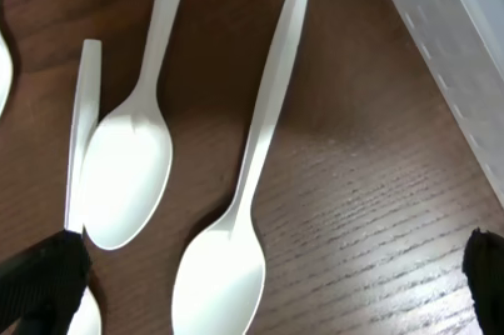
<question>Sliding the spoon at (220, 280) away from the thin white utensil handle at (89, 76)? Push it right or left, as the camera sees it?</question>
<answer>Right</answer>
<question>In the camera's view, which direction should the gripper travel to reach the thin white utensil handle at (89, 76), left or right?</question>
<answer>Left</answer>
